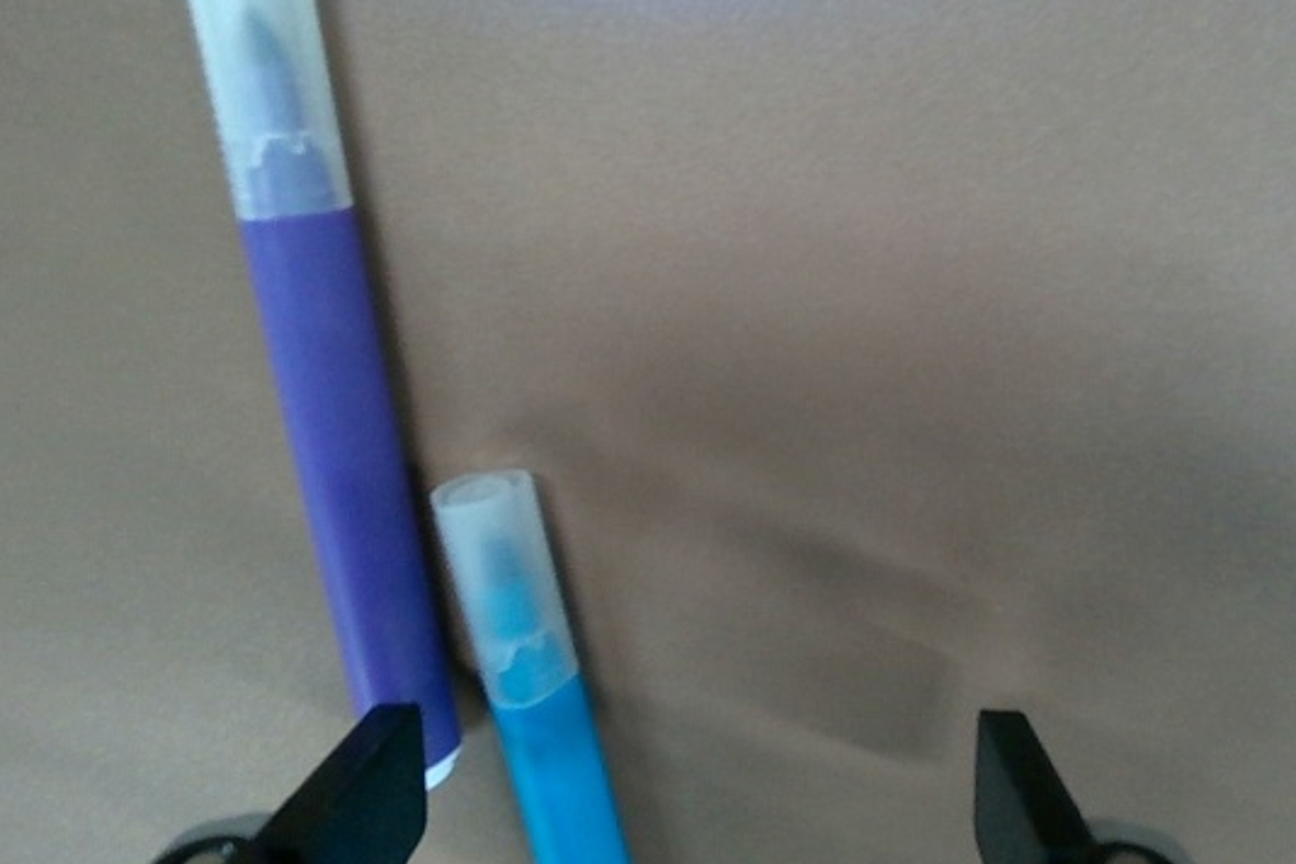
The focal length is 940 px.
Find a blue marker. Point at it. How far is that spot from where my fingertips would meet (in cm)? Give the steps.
Where the fingertips would meet: pixel (710, 734), depth: about 16.4 cm
Blue marker: pixel (489, 510), depth: about 14.4 cm
Forward = object depth - fingertip depth = 14.4 - 16.4 = -2.0 cm
Right of the fingertips: about -3.3 cm
Down from the fingertips: about -4.2 cm
Total distance = sqrt(forward^2 + right^2 + down^2) = sqrt((-2.0)^2 + (-3.3)^2 + (-4.2)^2) = 5.7 cm
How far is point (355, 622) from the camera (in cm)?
14.4
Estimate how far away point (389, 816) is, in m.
0.14
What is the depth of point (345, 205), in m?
0.13
